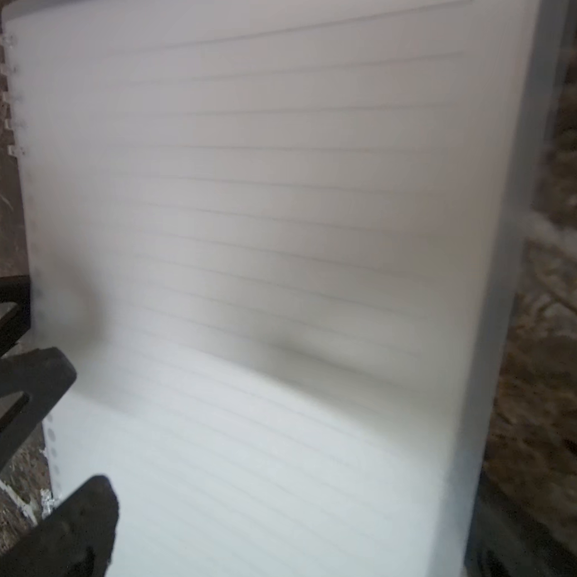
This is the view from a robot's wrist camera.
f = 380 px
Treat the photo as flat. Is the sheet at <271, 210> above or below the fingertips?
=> above
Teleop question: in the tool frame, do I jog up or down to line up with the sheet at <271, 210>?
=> up
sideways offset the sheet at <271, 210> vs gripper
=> left by 0.004 m
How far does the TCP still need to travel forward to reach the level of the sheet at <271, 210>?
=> about 0.044 m
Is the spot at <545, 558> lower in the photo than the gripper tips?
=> yes
